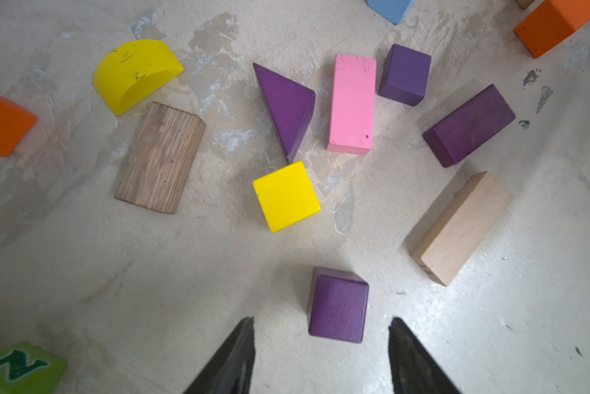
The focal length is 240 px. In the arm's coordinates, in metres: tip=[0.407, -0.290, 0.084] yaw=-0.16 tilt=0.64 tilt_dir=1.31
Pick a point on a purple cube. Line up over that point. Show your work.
Purple cube: at (338, 307)
Where the gripper would land: (318, 303)
Gap right in the image ~ 0.011 m
Gap up in the image ~ -0.002 m
Image right, in the arm's axes = (cos(yaw), sin(yaw)) = (cos(-0.16), sin(-0.16)) = (0.987, -0.159)
Image up, in the arm's axes = (-sin(yaw), cos(yaw)) = (0.159, 0.987)
Move = gap right * image right + gap up * image up = 0.011 * (0.987, -0.159) + (-0.002) * (0.159, 0.987) = (0.011, -0.004) m
Goal = tip + move = (0.407, -0.290) + (0.011, -0.004) = (0.418, -0.294) m
Length of the move = sqrt(0.011**2 + (-0.004)**2) = 0.012 m
Lined up before moving (within 0.02 m)? 0.012 < 0.02, so yes
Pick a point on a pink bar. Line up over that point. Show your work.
Pink bar: at (352, 104)
Where the gripper would land: (318, 303)
Gap right in the image ~ 0.023 m
Gap up in the image ~ 0.113 m
Image right, in the arm's axes = (cos(yaw), sin(yaw)) = (cos(-0.16), sin(-0.16)) = (0.987, -0.159)
Image up, in the arm's axes = (-sin(yaw), cos(yaw)) = (0.159, 0.987)
Move = gap right * image right + gap up * image up = 0.023 * (0.987, -0.159) + 0.113 * (0.159, 0.987) = (0.041, 0.108) m
Goal = tip + move = (0.407, -0.290) + (0.041, 0.108) = (0.448, -0.182) m
Length of the move = sqrt(0.041**2 + 0.108**2) = 0.116 m
Lined up before moving (within 0.02 m)? 0.116 >= 0.02, so no
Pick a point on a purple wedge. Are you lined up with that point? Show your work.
Purple wedge: at (287, 107)
Where the gripper would land: (318, 303)
Gap right in the image ~ -0.017 m
Gap up in the image ~ 0.102 m
Image right, in the arm's axes = (cos(yaw), sin(yaw)) = (cos(-0.16), sin(-0.16)) = (0.987, -0.159)
Image up, in the arm's axes = (-sin(yaw), cos(yaw)) = (0.159, 0.987)
Move = gap right * image right + gap up * image up = -0.017 * (0.987, -0.159) + 0.102 * (0.159, 0.987) = (-0.001, 0.103) m
Goal = tip + move = (0.407, -0.290) + (-0.001, 0.103) = (0.406, -0.187) m
Length of the move = sqrt((-0.001)**2 + 0.103**2) = 0.103 m
Lined up (within 0.02 m)? 0.103 >= 0.02, so no
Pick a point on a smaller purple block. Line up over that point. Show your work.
Smaller purple block: at (404, 73)
Where the gripper would land: (318, 303)
Gap right in the image ~ 0.060 m
Gap up in the image ~ 0.135 m
Image right, in the arm's axes = (cos(yaw), sin(yaw)) = (cos(-0.16), sin(-0.16)) = (0.987, -0.159)
Image up, in the arm's axes = (-sin(yaw), cos(yaw)) = (0.159, 0.987)
Move = gap right * image right + gap up * image up = 0.060 * (0.987, -0.159) + 0.135 * (0.159, 0.987) = (0.081, 0.124) m
Goal = tip + move = (0.407, -0.290) + (0.081, 0.124) = (0.488, -0.166) m
Length of the move = sqrt(0.081**2 + 0.124**2) = 0.148 m
Lined up before moving (within 0.02 m)? 0.148 >= 0.02, so no
